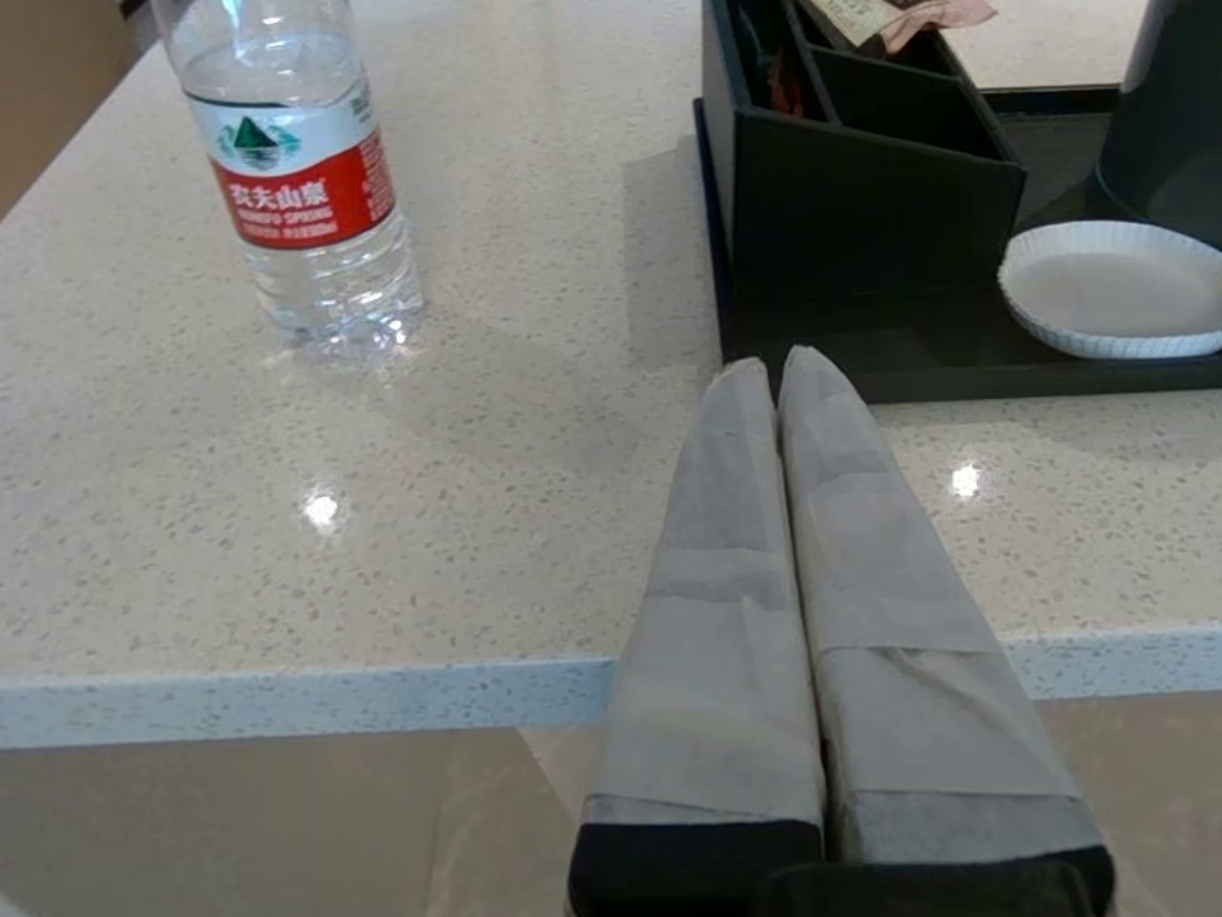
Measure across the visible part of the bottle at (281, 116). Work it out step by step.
Real size ≈ 5.3 cm
Edges: (206, 141), (369, 89)
Size in pixels = √((369 - 206)² + (141 - 89)²) = 171 px
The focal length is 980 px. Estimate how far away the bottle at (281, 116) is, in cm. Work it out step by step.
Depth = focal length · real size / size in pixels = 980 · 5.3 / 171 = 30.4 cm
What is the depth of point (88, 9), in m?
2.28
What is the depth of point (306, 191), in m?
0.31
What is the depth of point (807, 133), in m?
0.35
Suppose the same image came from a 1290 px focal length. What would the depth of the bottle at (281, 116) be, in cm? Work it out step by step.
Depth = focal length · real size / size in pixels = 1290 · 5.3 / 171 = 40.0 cm
